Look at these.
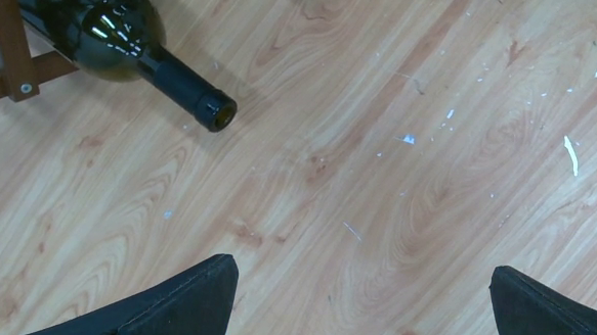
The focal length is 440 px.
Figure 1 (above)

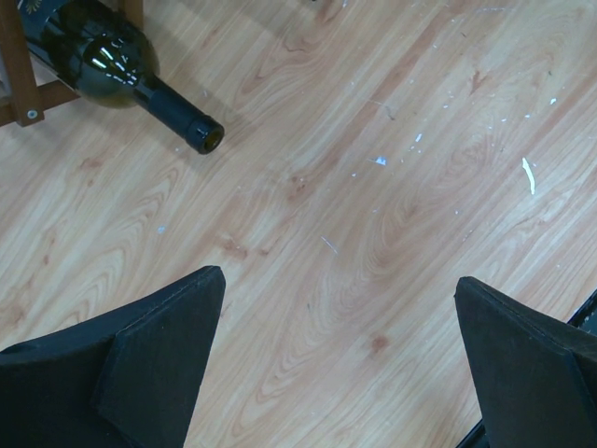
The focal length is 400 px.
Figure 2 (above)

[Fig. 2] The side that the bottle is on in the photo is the left.
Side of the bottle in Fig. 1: left.
